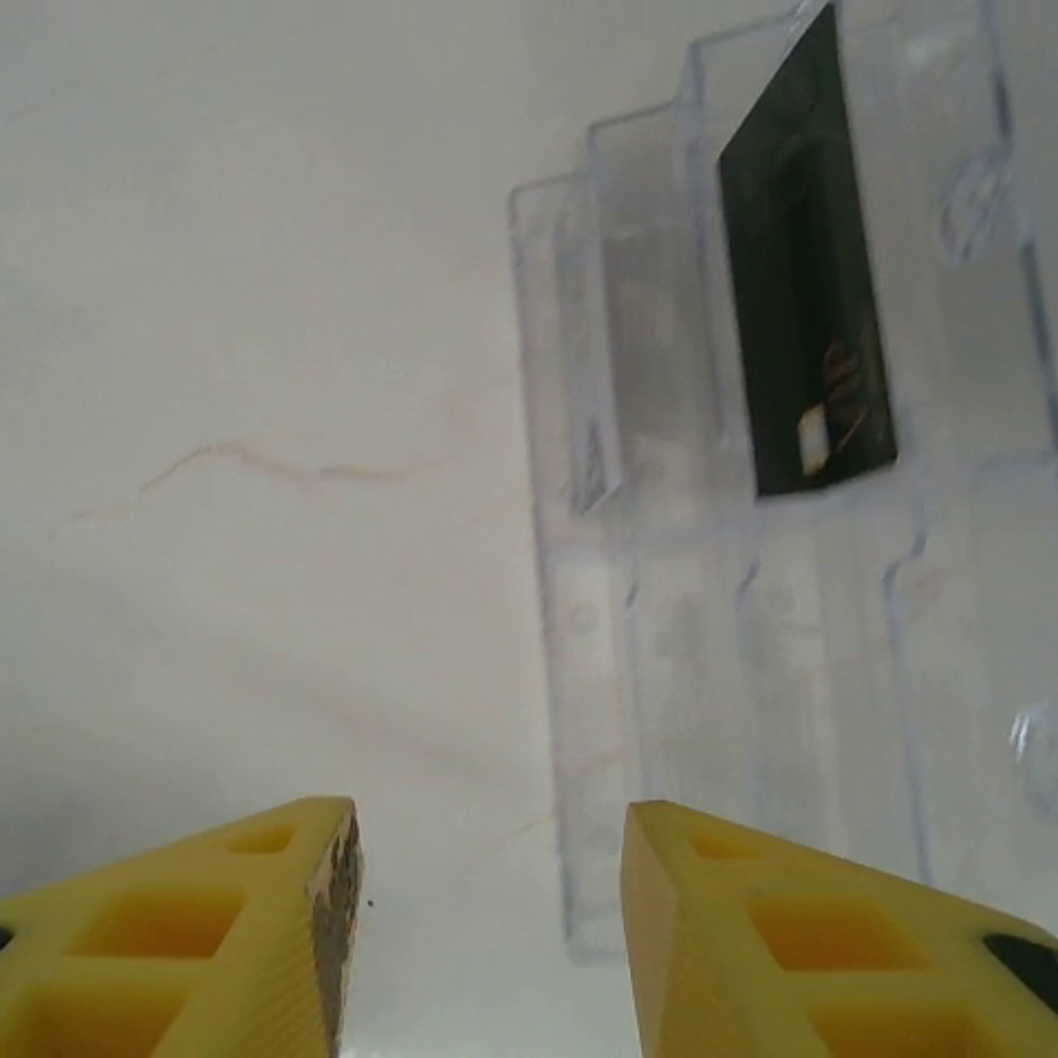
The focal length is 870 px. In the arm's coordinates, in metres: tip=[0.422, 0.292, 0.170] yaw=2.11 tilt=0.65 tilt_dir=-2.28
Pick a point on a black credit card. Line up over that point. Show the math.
Black credit card: at (805, 287)
Spot straight below the gripper: (617, 728)
Error right in the image ≈ 0.046 m
Error up in the image ≈ 0.092 m
Image right, in the arm's axes = (cos(yaw), sin(yaw)) = (cos(2.11), sin(2.11)) = (-0.513, 0.858)
Image up, in the arm's axes = (-sin(yaw), cos(yaw)) = (-0.858, -0.513)
Move = error right · image right + error up · image up = 0.046 · (-0.513, 0.858) + 0.092 · (-0.858, -0.513) = (-0.103, -0.008) m
New position = tip + move = (0.422, 0.292) + (-0.103, -0.008) = (0.319, 0.284) m
Length of the move = √((-0.103)² + (-0.008)²) = 0.103 m
Already lined up (within 0.02 m)? 0.103 ≥ 0.02, so no
